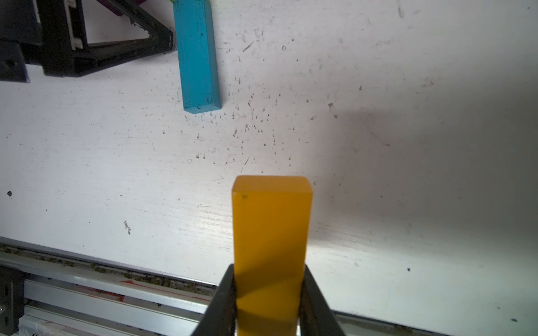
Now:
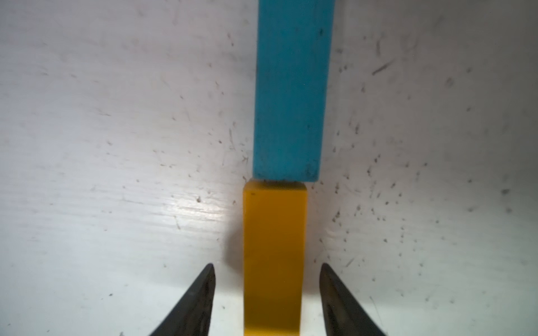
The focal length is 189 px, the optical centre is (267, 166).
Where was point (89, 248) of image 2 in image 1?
[111, 166]
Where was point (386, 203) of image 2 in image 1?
[261, 121]
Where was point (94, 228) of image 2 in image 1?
[114, 154]
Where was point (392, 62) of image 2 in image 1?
[252, 43]
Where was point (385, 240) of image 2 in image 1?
[265, 145]
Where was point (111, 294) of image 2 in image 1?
[121, 194]
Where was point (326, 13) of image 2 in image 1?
[205, 25]
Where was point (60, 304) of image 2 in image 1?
[97, 202]
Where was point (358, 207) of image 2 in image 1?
[246, 126]
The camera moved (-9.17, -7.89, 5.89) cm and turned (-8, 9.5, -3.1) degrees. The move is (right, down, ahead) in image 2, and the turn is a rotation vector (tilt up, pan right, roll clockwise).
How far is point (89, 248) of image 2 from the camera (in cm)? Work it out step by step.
Match in image 1: (111, 166)
Lens distortion: small
Without the rotation = (111, 166) rotated by (8, -9.5, 3.1) degrees = (47, 126)
Disparity in y = 126 − 248 = -122 px
Pixels from centre = 126 − 166 = -40 px
Depth = (focal length × move down − pixels from centre × move ahead) / disparity = (189 × (-7.89) − (-40) × 5.89) / (-122) = (-1491.21 − (-235.6)) / (-122) = -1255.61 / (-122) = 10.3 cm
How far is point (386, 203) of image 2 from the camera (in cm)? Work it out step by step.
Match in image 1: (261, 121)
Lens distortion: small
Without the rotation = (261, 121) rotated by (8, -9.5, 3.1) degrees = (232, 90)
Disparity in x = 232 − 386 = -154 px
Pixels from centre = 232 − 267 = -35 px
Depth = (focal length × move right − pixels from centre × move ahead) / disparity = (189 × (-9.17) − (-35) × 5.89) / (-154) = (-1733.13 − (-206.15)) / (-154) = -1526.98 / (-154) = 9.9 cm
